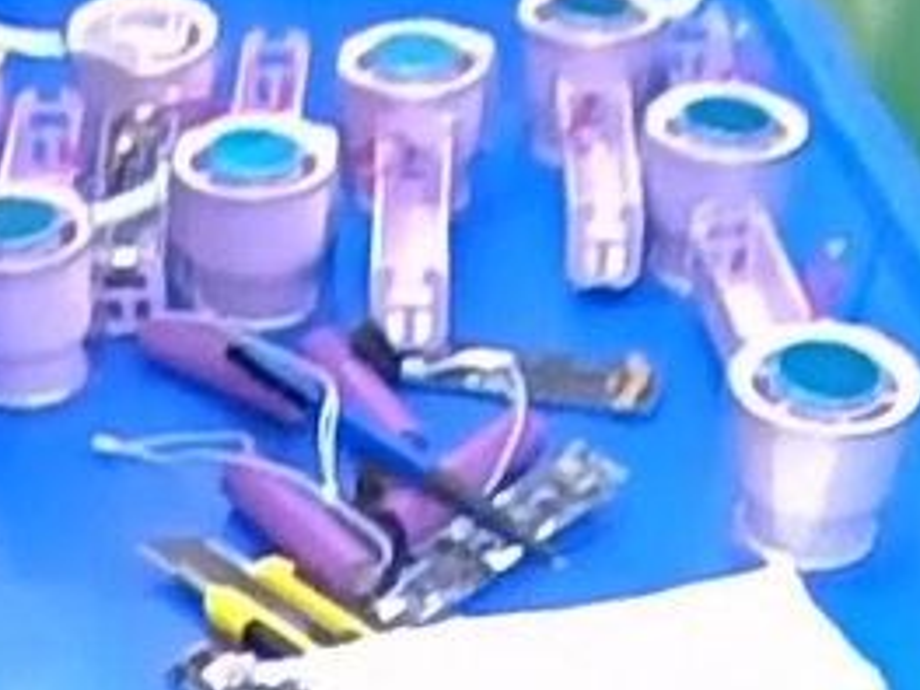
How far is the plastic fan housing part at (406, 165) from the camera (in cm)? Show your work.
Edge pixels: (453, 22), (399, 353)
True size ~ 11.9 cm
Size in pixels = sqrt((453 - 399)**2 + (353 - 22)**2) = 335 px
Focal length ~ 2100 px
Depth = focal length * true size / size in pixels = 2100 * 11.9 / 335 = 74.6 cm
